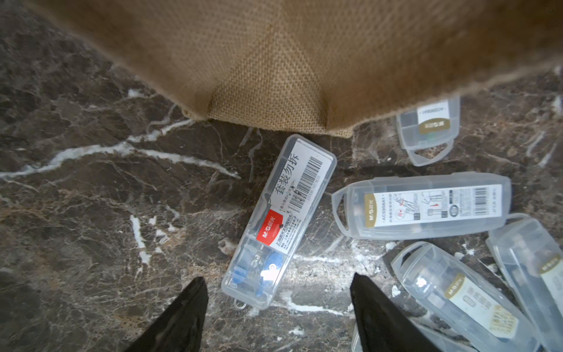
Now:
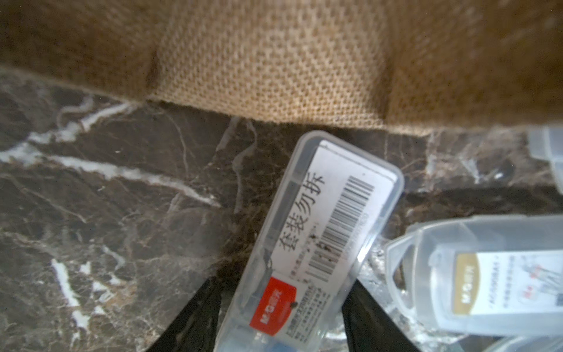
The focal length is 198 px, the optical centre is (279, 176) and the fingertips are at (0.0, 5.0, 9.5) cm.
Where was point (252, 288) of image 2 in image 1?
[259, 216]
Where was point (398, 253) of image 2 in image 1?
[338, 198]
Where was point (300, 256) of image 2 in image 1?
[285, 197]
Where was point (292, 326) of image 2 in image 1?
[279, 239]
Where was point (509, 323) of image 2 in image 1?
[394, 231]
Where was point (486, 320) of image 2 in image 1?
[382, 229]
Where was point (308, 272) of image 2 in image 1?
[289, 207]
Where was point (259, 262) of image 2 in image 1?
[263, 201]
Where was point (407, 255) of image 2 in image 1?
[344, 200]
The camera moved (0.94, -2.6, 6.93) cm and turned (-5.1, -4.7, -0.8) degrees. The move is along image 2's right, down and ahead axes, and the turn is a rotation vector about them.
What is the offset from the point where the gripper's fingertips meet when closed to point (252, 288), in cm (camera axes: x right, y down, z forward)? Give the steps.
In image 1: (259, 216)
Lens distortion: small
With the camera's turn undone = (259, 216) rotated by (5.1, 4.7, 0.8) degrees = (275, 198)
Parallax in y = 198 − 288 = -90 px
Pixels from centre = 198 − 176 = 22 px
Depth = (focal length × move down − pixels from centre × move ahead) ÷ parallax = (198 × (-2.6) − 22 × 6.93) ÷ (-90) = (-514.8 − 152.46) ÷ (-90) = -667.26 ÷ (-90) = 7.4 cm
Right of the camera ≈ -1.0 cm
Down from the camera ≈ 3.9 cm
From the fingertips = (right, down, depth) − fingertips = (-1.0, 3.9, 7.4) − (0.0, 5.0, 9.5) = (-1.0, -1.1, -2.1) cm
Between the fingers? no
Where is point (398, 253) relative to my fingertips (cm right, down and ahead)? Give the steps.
In image 1: (338, 198)
Lens distortion: small
With the camera's turn undone = (338, 198) rotated by (5.1, 4.7, 0.8) degrees = (356, 182)
Parallax in y = 182 − 253 = -71 px
Pixels from centre = 182 − 176 = 6 px
Depth = (focal length × move down − pixels from centre × move ahead) ÷ parallax = (198 × (-2.6) − 6 × 6.93) ÷ (-71) = (-514.8 − 41.58) ÷ (-71) = -556.38 ÷ (-71) = 7.8 cm
Right of the camera ≈ 4.8 cm
Down from the camera ≈ 2.9 cm
From the fingertips = (right, down, depth) − fingertips = (4.8, 2.9, 7.8) − (0.0, 5.0, 9.5) = (4.8, -2.1, -1.7) cm
Between the fingers? no
